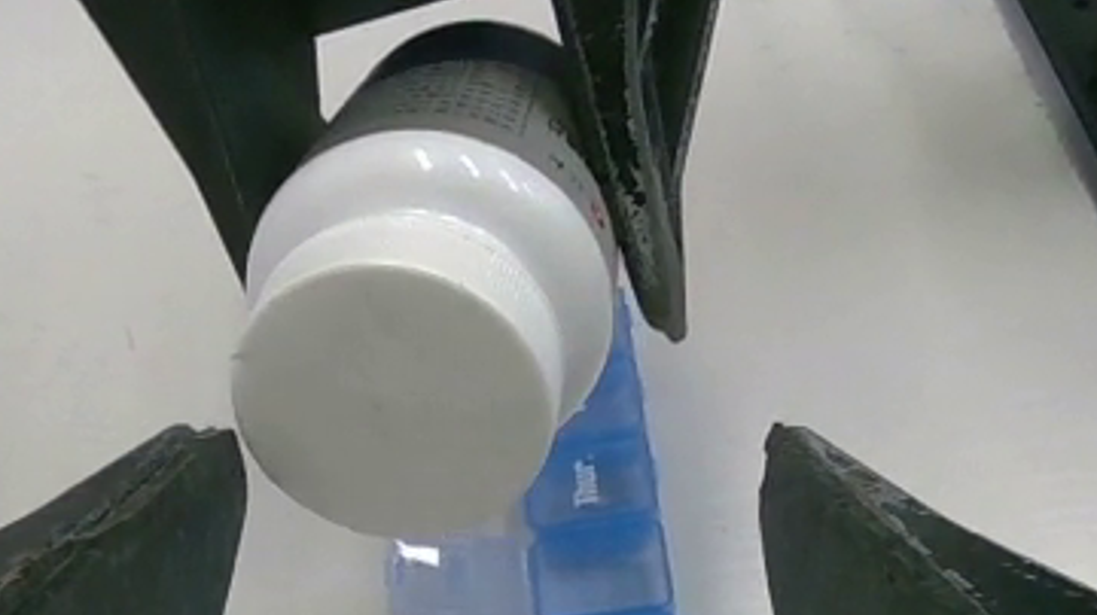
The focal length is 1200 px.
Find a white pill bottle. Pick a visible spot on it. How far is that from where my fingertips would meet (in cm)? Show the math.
Where the fingertips would meet: pixel (492, 458), depth ≈ 14.9 cm
White pill bottle: pixel (434, 263), depth ≈ 13.5 cm
Forward = object depth - fingertip depth = 13.5 - 14.9 = -1.4 cm
Right of the fingertips ≈ -0.7 cm
Down from the fingertips ≈ -2.4 cm
Straight-line distance = sqrt(forward^2 + right^2 + down^2) = sqrt((-1.4)^2 + (-0.7)^2 + (-2.4)^2) = 2.9 cm
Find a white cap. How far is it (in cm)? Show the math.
Pixel: (400, 363)
Opposite edges: (251, 320), (556, 427)
Size in pixels = sqrt((556 - 251)^2 + (427 - 320)^2) = 323 px
Actual size ≈ 3.8 cm
Distance = focal length * actual size / size in pixels = 1200 * 3.8 / 323 = 14.1 cm
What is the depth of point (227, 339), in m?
0.44
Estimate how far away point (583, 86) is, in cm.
16.6
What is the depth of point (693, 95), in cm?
19.8
